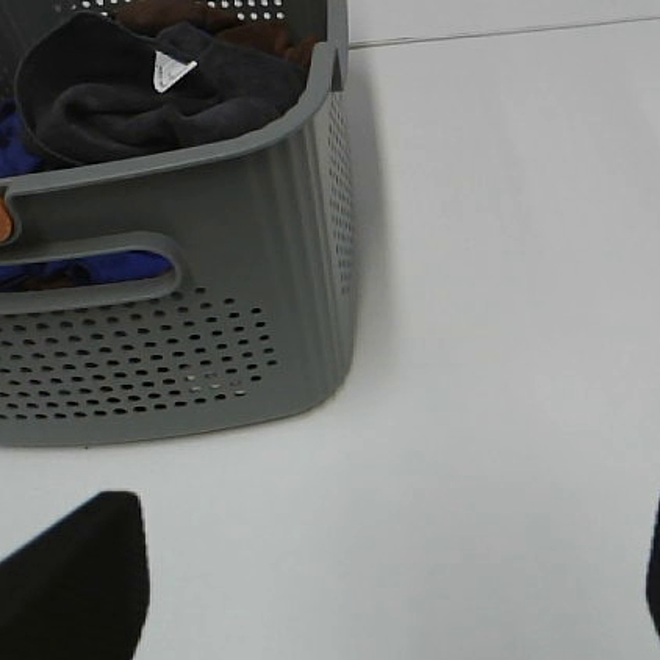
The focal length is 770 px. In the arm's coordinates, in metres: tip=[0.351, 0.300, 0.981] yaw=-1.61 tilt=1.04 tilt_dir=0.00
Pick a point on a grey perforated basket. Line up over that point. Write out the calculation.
Grey perforated basket: pixel (211, 335)
Spot straight below the gripper: below the image
Gap right in the image ≈ -0.097 m
Gap up in the image ≈ 0.181 m
Image right, in the arm's axes = (cos(yaw), sin(yaw)) = (cos(-1.61), sin(-1.61)) = (-0.039, -0.999)
Image up, in the arm's axes = (-sin(yaw), cos(yaw)) = (0.999, -0.039)
Move = gap right * image right + gap up * image up = -0.097 * (-0.039, -0.999) + 0.181 * (0.999, -0.039) = (0.185, 0.090) m
New position = tip + move = (0.351, 0.300) + (0.185, 0.090) = (0.536, 0.390) m
Length of the move = sqrt(0.185^2 + 0.090^2) = 0.206 m
Lined up already (within 0.02 m)? 0.206 >= 0.02, so no
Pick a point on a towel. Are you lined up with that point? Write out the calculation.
Towel: pixel (136, 100)
Spot straight below the gripper: below the image
Gap right in the image ≈ -0.160 m
Gap up in the image ≈ 0.344 m
Image right, in the arm's axes = (cos(yaw), sin(yaw)) = (cos(-1.61), sin(-1.61)) = (-0.039, -0.999)
Image up, in the arm's axes = (-sin(yaw), cos(yaw)) = (0.999, -0.039)
Move = gap right * image right + gap up * image up = -0.160 * (-0.039, -0.999) + 0.344 * (0.999, -0.039) = (0.350, 0.146) m
New position = tip + move = (0.351, 0.300) + (0.350, 0.146) = (0.701, 0.446) m
Length of the move = sqrt(0.350^2 + 0.146^2) = 0.379 m
Lined up (within 0.02 m)? 0.379 >= 0.02, so no
